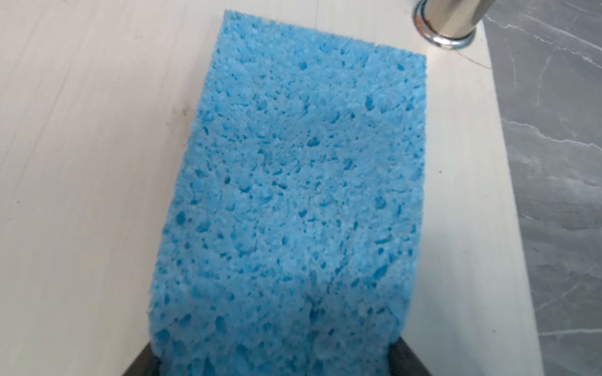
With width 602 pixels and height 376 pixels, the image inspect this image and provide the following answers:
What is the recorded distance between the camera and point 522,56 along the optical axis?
25.5 cm

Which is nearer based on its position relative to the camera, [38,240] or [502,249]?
[38,240]

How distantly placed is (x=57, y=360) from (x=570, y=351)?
9.05 inches

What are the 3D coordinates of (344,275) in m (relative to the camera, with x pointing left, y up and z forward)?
(-0.012, -0.022, 0.096)

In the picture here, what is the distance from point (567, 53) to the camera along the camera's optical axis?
262 millimetres

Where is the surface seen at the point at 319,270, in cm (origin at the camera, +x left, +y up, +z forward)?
(-0.5, -2.1, 9.5)

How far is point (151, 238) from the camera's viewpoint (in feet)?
0.364

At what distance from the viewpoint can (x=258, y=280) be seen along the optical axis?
9.1 cm

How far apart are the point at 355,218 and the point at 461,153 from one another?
0.219ft

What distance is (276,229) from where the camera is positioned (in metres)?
0.096

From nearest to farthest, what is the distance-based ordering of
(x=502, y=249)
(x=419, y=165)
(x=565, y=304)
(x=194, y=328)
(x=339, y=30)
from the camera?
(x=194, y=328) < (x=419, y=165) < (x=502, y=249) < (x=339, y=30) < (x=565, y=304)

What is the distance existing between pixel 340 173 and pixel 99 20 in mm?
120

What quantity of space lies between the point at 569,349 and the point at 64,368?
0.746 feet

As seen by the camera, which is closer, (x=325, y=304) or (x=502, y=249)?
(x=325, y=304)

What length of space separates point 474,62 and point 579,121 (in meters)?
0.141

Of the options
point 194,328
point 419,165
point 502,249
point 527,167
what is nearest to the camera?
point 194,328

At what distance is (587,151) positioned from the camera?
234mm

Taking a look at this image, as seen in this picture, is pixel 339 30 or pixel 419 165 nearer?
pixel 419 165

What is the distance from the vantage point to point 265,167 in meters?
0.101

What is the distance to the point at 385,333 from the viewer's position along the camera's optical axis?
93 millimetres

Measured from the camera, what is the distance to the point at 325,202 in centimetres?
10.1

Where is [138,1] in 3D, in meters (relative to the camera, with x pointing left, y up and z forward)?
(0.072, 0.078, 0.140)

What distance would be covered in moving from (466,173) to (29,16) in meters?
0.189
